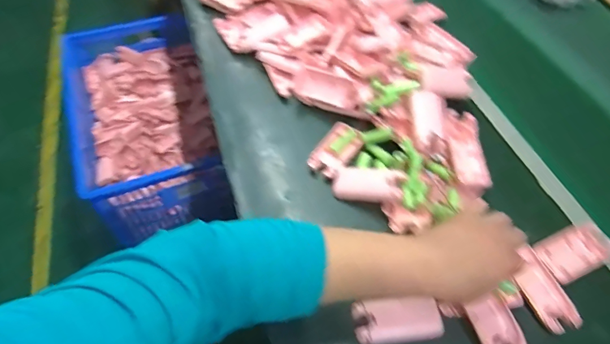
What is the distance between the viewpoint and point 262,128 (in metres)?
0.599

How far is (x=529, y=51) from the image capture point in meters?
0.909

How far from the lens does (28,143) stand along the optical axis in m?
1.536

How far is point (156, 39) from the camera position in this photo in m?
1.365

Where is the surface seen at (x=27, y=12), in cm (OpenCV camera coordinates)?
(-142.6, -82.0, 201.1)

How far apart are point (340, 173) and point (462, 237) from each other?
19.8 cm

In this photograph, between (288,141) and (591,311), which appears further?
(288,141)

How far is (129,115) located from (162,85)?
0.560ft

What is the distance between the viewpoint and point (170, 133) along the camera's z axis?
120.6cm

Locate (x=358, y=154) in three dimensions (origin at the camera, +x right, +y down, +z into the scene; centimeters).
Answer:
(7.7, -2.5, 56.1)

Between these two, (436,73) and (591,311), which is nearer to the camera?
(591,311)

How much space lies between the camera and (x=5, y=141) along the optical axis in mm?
1546

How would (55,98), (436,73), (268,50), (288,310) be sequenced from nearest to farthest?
1. (288,310)
2. (436,73)
3. (268,50)
4. (55,98)

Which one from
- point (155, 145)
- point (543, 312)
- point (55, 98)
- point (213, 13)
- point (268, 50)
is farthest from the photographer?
point (55, 98)

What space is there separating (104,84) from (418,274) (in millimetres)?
1298

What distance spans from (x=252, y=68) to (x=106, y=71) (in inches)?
35.35

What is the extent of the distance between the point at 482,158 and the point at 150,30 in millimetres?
1222

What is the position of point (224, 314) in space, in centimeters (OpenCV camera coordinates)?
(-6.9, 12.2, 33.4)

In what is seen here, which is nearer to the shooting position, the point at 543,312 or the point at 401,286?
the point at 401,286

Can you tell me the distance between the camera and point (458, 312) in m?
0.439

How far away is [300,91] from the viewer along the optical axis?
628mm

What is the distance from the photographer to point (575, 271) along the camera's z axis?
46.3 centimetres

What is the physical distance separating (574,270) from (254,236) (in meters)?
0.386
